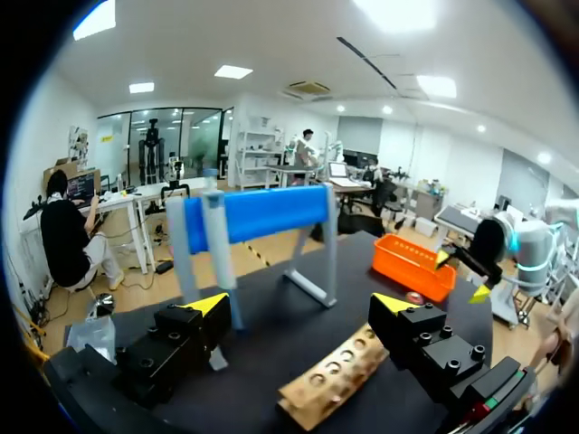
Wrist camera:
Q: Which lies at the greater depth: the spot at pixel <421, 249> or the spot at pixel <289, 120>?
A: the spot at pixel <289, 120>
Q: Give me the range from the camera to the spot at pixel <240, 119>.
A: 3.96 meters
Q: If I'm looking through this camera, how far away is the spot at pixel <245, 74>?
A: 2.71 meters
